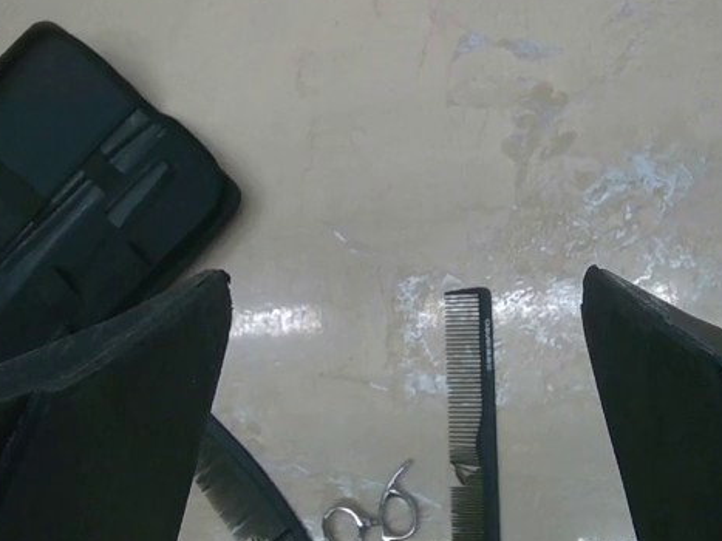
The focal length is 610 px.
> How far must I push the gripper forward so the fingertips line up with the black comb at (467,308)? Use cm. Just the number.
11.2
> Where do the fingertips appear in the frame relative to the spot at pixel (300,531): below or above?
above
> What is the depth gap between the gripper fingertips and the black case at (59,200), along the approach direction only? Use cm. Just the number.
19.5
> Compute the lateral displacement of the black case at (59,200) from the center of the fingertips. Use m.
left by 0.246
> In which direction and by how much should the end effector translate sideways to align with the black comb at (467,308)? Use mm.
right by 37
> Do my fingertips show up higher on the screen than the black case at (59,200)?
no
